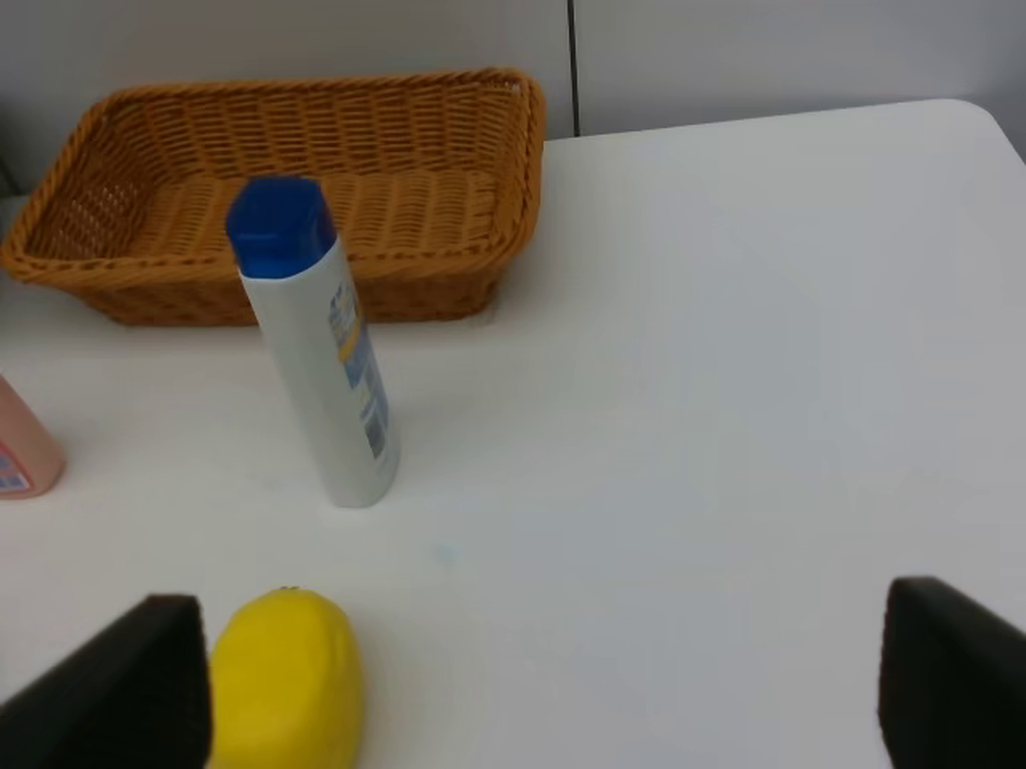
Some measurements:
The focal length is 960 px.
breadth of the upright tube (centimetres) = 4.1
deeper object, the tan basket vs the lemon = tan basket
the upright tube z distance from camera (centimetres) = 39.6
